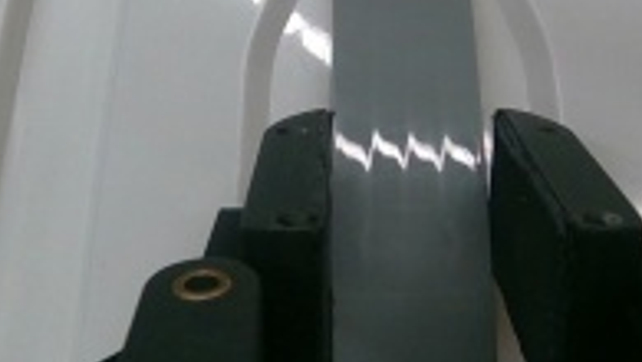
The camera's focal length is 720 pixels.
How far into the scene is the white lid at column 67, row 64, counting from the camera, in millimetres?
143 mm
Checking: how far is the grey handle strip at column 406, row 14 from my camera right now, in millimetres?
128 mm
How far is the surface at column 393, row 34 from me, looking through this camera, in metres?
0.125 m
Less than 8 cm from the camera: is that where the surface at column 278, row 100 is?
No
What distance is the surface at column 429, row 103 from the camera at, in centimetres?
11.6 cm
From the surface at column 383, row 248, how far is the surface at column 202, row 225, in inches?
1.5 in
